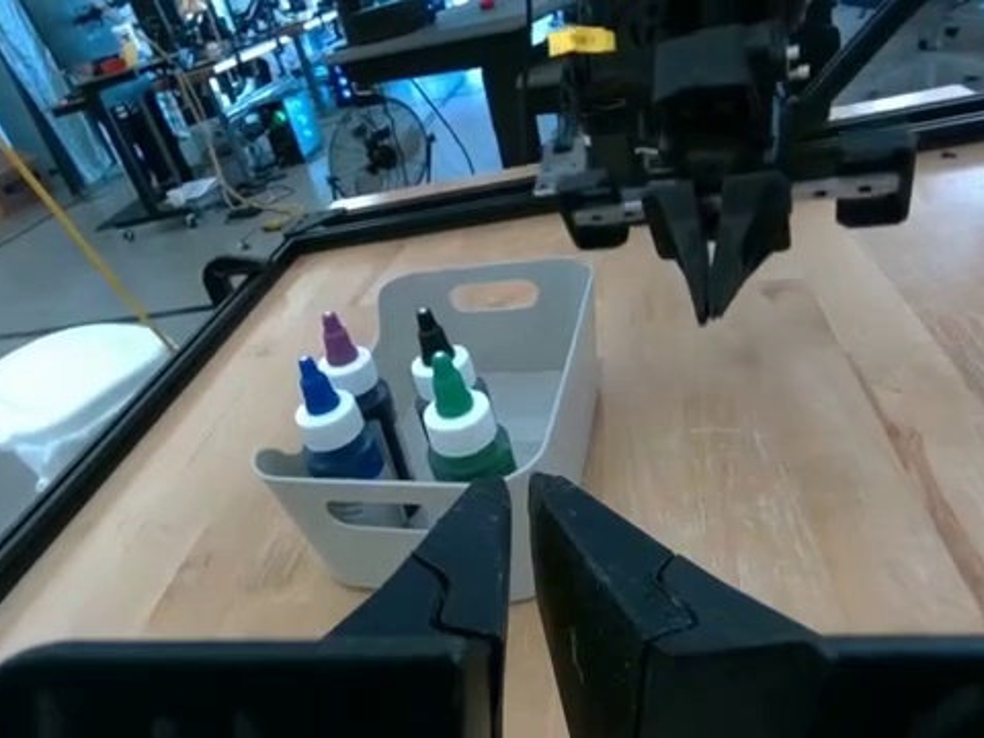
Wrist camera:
(1) What's the approach-axis offset to the white cap seen at (460, 433) from the fingertips?
[A] 0.080 m
[B] 0.445 m
[C] 0.251 m
[D] 0.142 m
Solution: [D] 0.142 m
(2) How far sideways must you move the gripper to be aligned with the white cap seen at (460, 433), in m?
Solution: left 0.007 m
